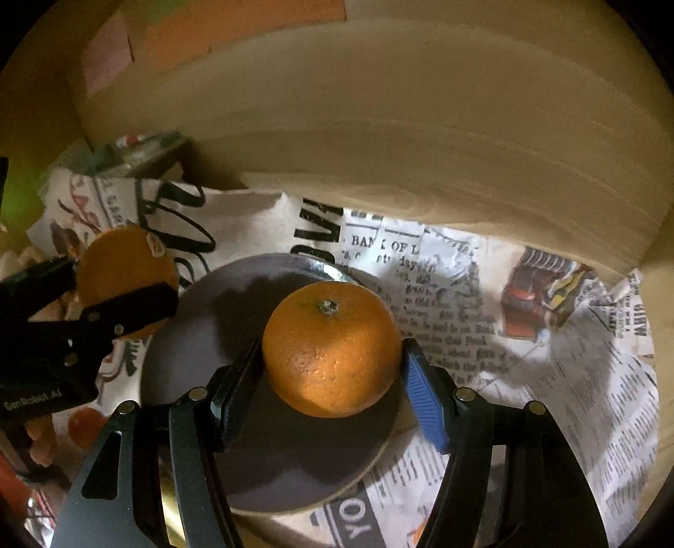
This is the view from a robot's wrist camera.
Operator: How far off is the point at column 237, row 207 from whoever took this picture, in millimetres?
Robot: Around 203 millimetres
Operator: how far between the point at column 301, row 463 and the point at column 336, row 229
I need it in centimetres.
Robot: Around 19.0 centimetres
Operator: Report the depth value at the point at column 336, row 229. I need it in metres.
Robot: Around 0.235 metres
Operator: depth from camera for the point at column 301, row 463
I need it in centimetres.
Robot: Around 12.5 centimetres
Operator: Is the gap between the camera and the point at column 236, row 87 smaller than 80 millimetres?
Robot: No
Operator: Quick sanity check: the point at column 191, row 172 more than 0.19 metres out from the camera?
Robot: Yes
